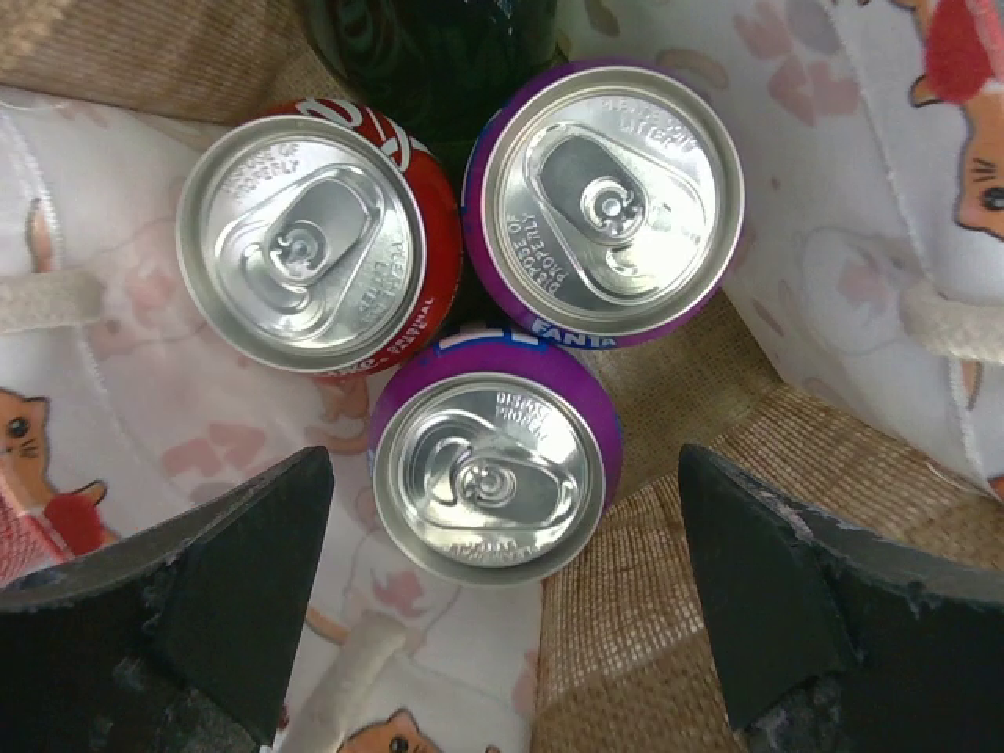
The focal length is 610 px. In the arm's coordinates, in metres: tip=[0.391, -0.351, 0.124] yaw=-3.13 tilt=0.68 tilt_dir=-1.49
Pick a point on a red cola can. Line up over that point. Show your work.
Red cola can: pixel (322, 247)
Spot straight below the gripper: (501, 454)
Error right in the picture ≈ -0.037 m
Error up in the picture ≈ 0.049 m
Picture right, in the arm's axes = (cos(yaw), sin(yaw)) = (cos(-3.13), sin(-3.13)) = (-1.000, -0.012)
Picture up, in the arm's axes = (-sin(yaw), cos(yaw)) = (0.012, -1.000)
Move = error right · picture right + error up · picture up = -0.037 · (-1.000, -0.012) + 0.049 · (0.012, -1.000) = (0.038, -0.049) m
New position = tip + move = (0.391, -0.351) + (0.038, -0.049) = (0.429, -0.400) m
Length of the move = √(0.038² + (-0.049)²) = 0.062 m
Lined up before moving (within 0.02 m)? 0.062 ≥ 0.02, so no
